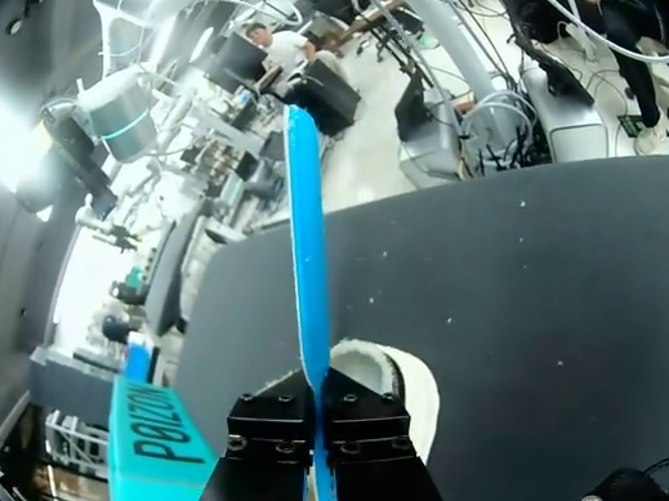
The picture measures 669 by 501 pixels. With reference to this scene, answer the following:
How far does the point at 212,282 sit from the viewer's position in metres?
0.57

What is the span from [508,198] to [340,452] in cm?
19.6

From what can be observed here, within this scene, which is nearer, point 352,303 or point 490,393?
point 490,393

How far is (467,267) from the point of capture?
17.8 centimetres

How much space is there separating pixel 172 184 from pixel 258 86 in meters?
2.75

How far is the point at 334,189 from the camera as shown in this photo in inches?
70.17

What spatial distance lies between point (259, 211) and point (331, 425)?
2.43 m

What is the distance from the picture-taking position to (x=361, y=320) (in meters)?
0.23

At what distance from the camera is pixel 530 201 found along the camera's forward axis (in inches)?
6.21

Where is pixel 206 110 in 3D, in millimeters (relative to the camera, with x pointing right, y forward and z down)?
(-926, 1685, -1077)

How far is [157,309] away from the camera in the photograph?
1.15m

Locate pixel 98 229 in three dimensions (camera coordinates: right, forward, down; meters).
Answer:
(-1.217, 1.022, -0.143)

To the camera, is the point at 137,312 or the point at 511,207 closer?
the point at 511,207

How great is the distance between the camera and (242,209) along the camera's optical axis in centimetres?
289.3

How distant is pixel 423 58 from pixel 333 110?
4.940 feet

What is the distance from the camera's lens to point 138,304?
365.0 centimetres

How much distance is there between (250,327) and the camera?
355mm

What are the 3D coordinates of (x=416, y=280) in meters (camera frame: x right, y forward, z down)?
(0.064, 0.205, 0.022)

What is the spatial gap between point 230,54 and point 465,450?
2.33 m

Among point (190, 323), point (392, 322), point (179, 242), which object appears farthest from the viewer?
point (179, 242)

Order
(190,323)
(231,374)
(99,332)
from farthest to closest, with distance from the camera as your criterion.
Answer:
(99,332) > (190,323) > (231,374)

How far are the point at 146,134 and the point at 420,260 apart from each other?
478 millimetres

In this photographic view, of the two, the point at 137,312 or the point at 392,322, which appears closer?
the point at 392,322
